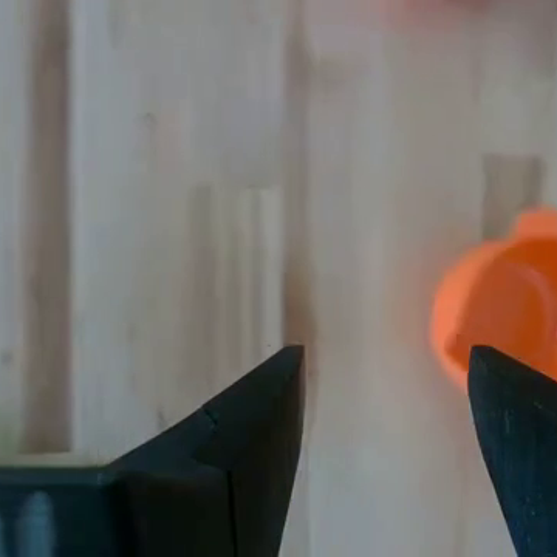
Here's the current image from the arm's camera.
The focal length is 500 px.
Q1. which way to nudge the arm for the orange plastic cup at column 539, row 296, left or right
Tell me briefly.
A1. From what I can see, right.

Q2. What's the distance from my viewpoint to the orange plastic cup at column 539, row 296? Give it in inches. Tell me briefly.
A2. Roughly 9.6 in.

